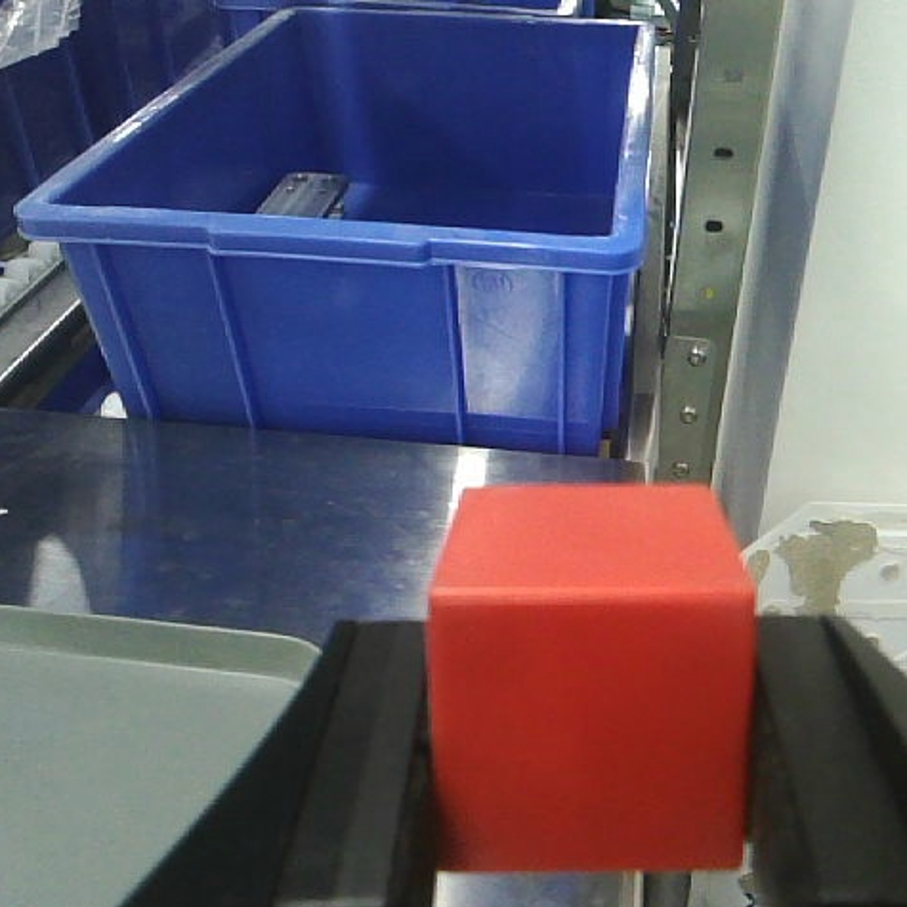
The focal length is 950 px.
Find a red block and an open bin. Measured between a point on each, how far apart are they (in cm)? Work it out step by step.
Red block: at (592, 697), depth ≈ 9.3 cm
Open bin: at (361, 230), depth ≈ 51.1 cm
Gap across the image ≈ 17.9 cm
Depth gap = 51.1 - 9.3 = 41.8 cm
Straight-line distance = √(gap across the image² + depth gap²) = √(17.9² + 41.8²) = 45.5 cm
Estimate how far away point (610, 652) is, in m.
0.091
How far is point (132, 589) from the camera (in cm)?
45.7
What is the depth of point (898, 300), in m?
0.750
